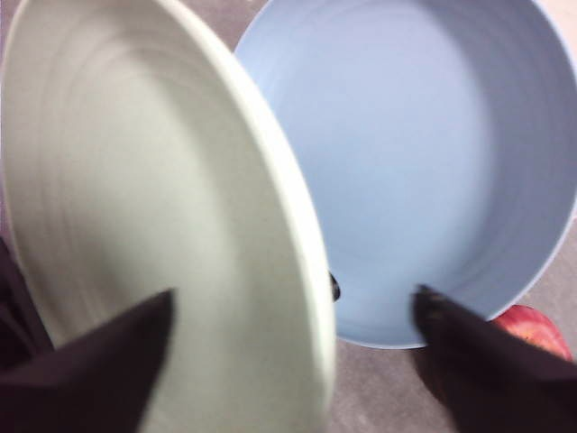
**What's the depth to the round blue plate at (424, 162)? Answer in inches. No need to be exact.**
Around 8 inches

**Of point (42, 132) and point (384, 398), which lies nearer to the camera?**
Point (42, 132)

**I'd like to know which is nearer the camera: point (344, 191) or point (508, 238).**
Point (508, 238)

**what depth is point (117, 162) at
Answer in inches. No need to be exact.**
Around 7 inches

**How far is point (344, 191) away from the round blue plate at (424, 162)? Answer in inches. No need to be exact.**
Around 2 inches

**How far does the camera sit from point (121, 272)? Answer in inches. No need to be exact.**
Around 7 inches

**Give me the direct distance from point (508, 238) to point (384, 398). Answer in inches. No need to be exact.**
Around 5 inches

